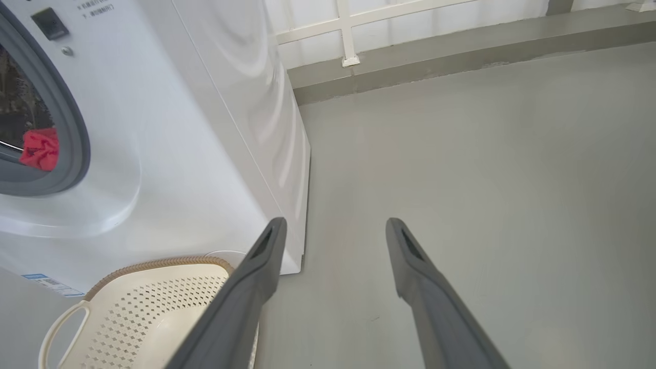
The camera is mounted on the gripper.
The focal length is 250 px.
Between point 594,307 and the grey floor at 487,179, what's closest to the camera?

point 594,307

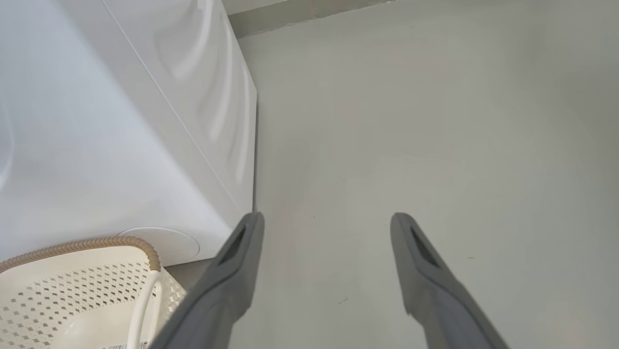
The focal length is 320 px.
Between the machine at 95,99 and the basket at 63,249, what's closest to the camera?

machine

